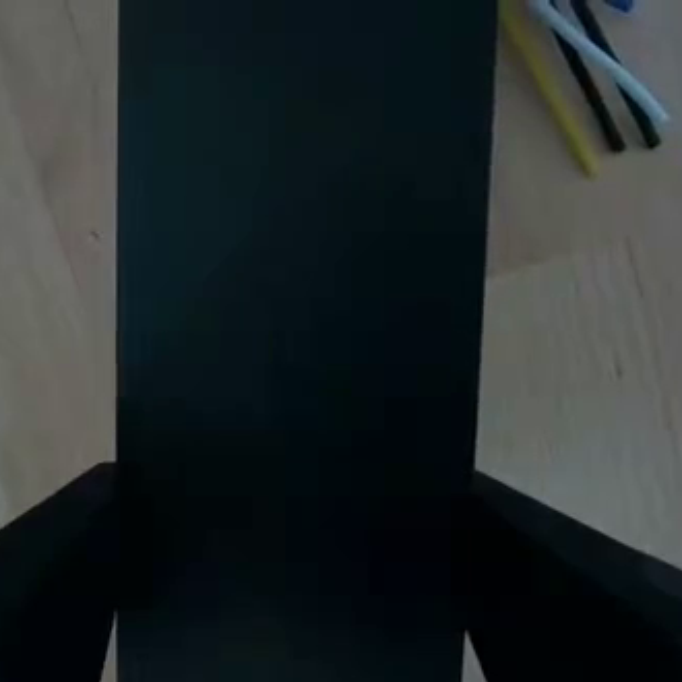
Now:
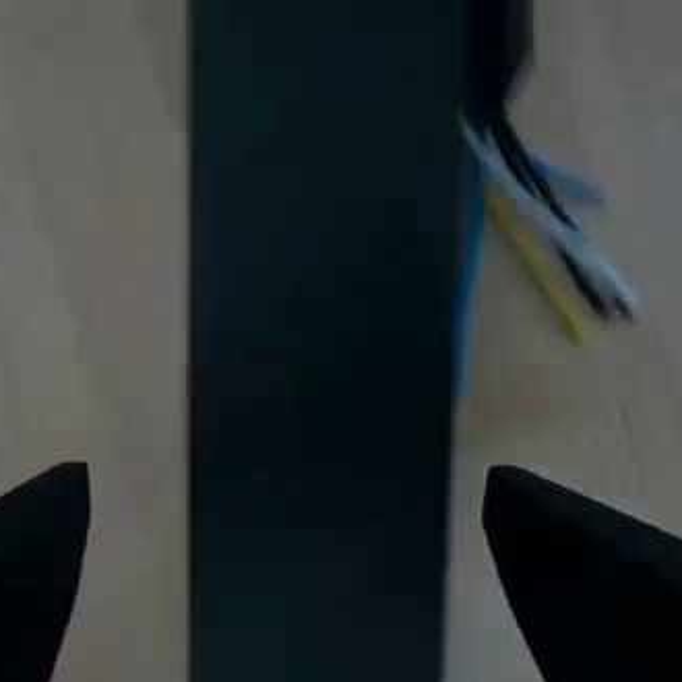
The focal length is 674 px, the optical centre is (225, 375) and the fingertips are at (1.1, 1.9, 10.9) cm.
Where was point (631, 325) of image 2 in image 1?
[651, 149]
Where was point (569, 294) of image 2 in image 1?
[579, 112]
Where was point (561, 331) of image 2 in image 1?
[566, 157]
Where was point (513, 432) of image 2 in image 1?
[511, 263]
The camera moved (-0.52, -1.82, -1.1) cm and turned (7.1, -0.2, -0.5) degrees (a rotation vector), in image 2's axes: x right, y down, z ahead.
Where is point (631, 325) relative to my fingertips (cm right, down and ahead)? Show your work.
Match in image 1: (651, 149)
Lens distortion: small
Without the rotation = (651, 149) rotated by (-7.1, 0.2, 0.5) degrees = (642, 242)
Parallax in y = 242 - 325 = -83 px
Pixels from centre = 242 - 375 = -133 px
Depth = (focal length * move down - pixels from centre * move ahead) / parallax = (674 * (-1.82) - (-133) * (-1.1)) / (-83) = (-1226.68 - 146.3) / (-83) = -1372.98 / (-83) = 16.5 cm
Right of the camera = (x - centre x) * depth / focal length = (631 - 225) * 16.5 / 674 = 9.9 cm
Down from the camera = (y - centre y) * depth / focal length = (325 - 375) * 16.5 / 674 = -1.2 cm
From the fingertips = (right, down, depth) - fingertips = (9.9, -1.2, 16.5) - (1.1, 1.9, 10.9) = (8.8, -3.1, 5.6) cm
Between the fingers? no
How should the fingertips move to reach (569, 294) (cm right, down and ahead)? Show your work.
Match in image 1: (579, 112)
Lens distortion: small
Without the rotation = (579, 112) rotated by (-7.1, 0.2, 0.5) degrees = (570, 207)
Parallax in y = 207 - 294 = -87 px
Pixels from centre = 207 - 375 = -168 px
Depth = (focal length * move down - pixels from centre * move ahead) / parallax = (674 * (-1.82) - (-168) * (-1.1)) / (-87) = (-1226.68 - 184.8) / (-87) = -1411.48 / (-87) = 16.2 cm
Right of the camera = (x - centre x) * depth / focal length = (569 - 225) * 16.2 / 674 = 8.3 cm
Down from the camera = (y - centre y) * depth / focal length = (294 - 375) * 16.2 / 674 = -1.9 cm
From the fingertips = (right, down, depth) - fingertips = (8.3, -1.9, 16.2) - (1.1, 1.9, 10.9) = (7.2, -3.8, 5.3) cm
Between the fingers? no
